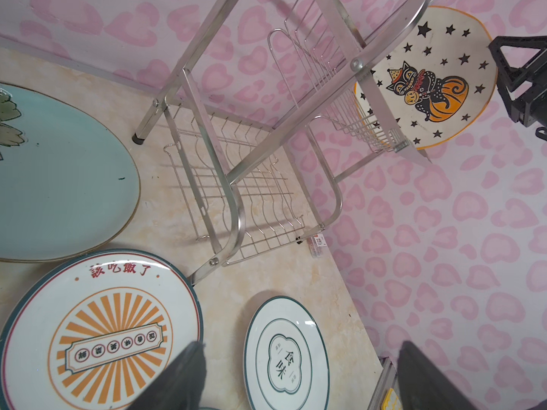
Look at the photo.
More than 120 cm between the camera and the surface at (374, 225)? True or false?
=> false
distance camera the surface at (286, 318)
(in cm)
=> ~46.6 cm
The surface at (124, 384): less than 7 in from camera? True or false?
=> false
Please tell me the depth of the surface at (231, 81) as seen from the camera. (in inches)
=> ~23.9 in
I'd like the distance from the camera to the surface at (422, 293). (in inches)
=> ~24.9 in
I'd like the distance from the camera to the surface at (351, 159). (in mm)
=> ~733 mm
